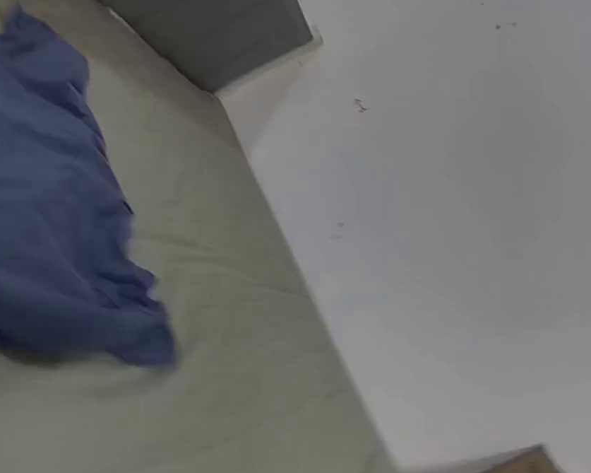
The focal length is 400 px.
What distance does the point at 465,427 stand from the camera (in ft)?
3.473

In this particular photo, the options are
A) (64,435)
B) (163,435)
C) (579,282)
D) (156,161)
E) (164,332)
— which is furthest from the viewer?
(579,282)

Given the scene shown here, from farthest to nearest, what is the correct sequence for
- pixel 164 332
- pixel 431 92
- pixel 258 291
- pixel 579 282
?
pixel 431 92 > pixel 579 282 > pixel 258 291 > pixel 164 332

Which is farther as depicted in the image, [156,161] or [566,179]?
[566,179]

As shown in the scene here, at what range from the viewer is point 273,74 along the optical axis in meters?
1.321

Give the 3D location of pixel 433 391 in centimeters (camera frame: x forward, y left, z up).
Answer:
(109.7, -41.1, -46.5)

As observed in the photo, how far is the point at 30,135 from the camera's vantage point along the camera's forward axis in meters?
0.334

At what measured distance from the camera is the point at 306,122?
50.18 inches

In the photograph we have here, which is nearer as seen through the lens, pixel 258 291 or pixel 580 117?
pixel 258 291

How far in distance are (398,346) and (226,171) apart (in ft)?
2.318

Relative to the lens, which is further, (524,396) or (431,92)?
(431,92)

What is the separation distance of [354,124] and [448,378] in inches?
33.08

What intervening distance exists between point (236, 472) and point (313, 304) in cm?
70.2

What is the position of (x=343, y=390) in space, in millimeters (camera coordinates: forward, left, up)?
(982, -119, -398)

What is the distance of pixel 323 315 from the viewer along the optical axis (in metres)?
1.199

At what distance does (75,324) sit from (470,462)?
1225 millimetres

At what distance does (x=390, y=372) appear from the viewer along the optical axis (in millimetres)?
1138

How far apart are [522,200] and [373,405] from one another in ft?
2.575

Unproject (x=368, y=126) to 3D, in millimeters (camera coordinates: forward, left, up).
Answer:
(1219, -216, 348)

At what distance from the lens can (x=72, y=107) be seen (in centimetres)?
40.3

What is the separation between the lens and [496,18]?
113.5 centimetres

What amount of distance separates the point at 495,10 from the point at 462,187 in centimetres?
66.5

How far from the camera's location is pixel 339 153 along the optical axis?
4.055 feet
